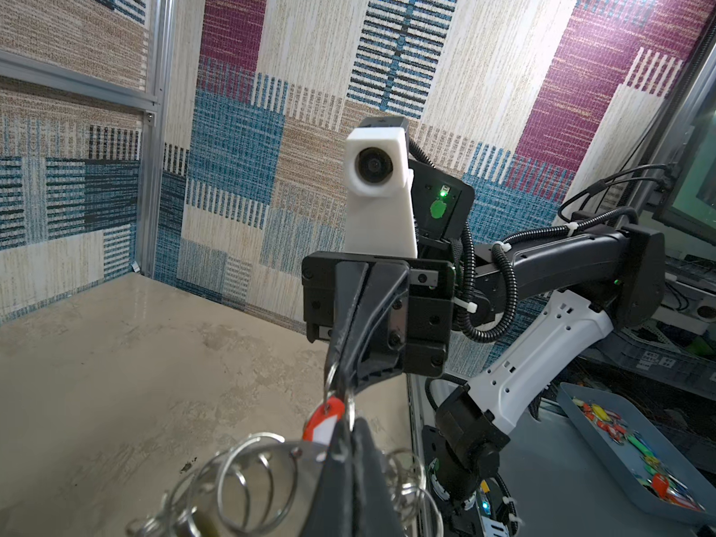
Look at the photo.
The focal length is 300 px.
How do pixel (57, 326) and pixel (424, 262) compare, which is closer to the camera? Answer: Going with pixel (424, 262).
I'd like to know which is nearer the camera: pixel (405, 427) or pixel (381, 135). Answer: Pixel (381, 135) is nearer the lens.
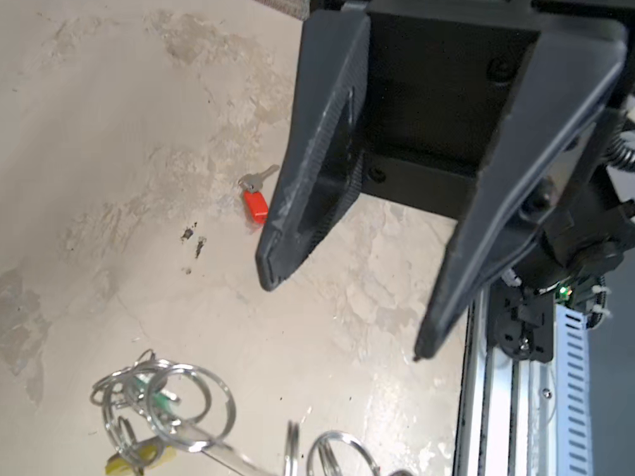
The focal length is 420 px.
How do pixel (8, 348) and pixel (479, 460) compare, which is closer to the camera? Answer: Going with pixel (8, 348).
I'd like to know which is nearer the camera: pixel (608, 395) or pixel (477, 6). Answer: Pixel (477, 6) is nearer the lens.
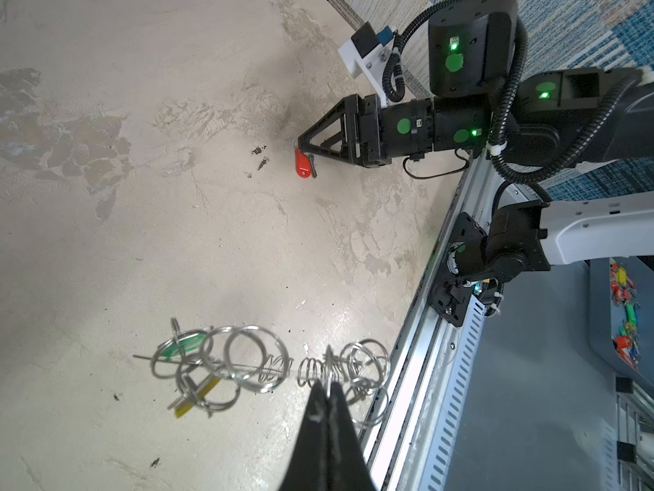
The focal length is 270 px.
I'd like to know which is nearer the camera: pixel (361, 215) or pixel (54, 271). Answer: Pixel (54, 271) is nearer the lens.
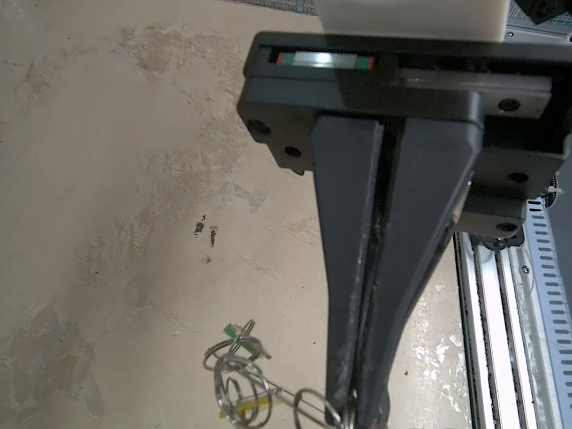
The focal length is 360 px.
I'd like to know which is nearer the camera: pixel (93, 13) or pixel (288, 380). Answer: Pixel (288, 380) is nearer the lens.
